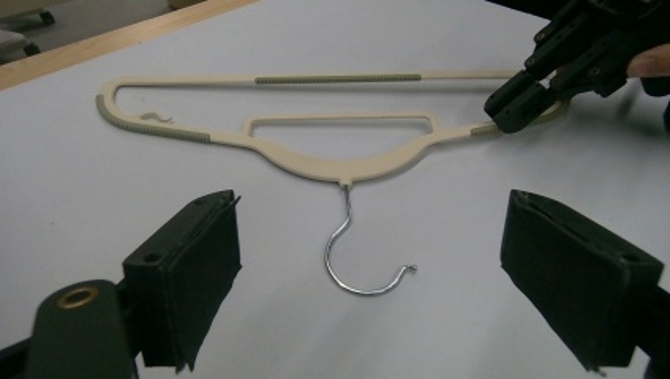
From where the camera stands, is the hook seen at 329,255 or the surface at 131,281 closer? Return JSON.
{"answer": "surface at 131,281"}
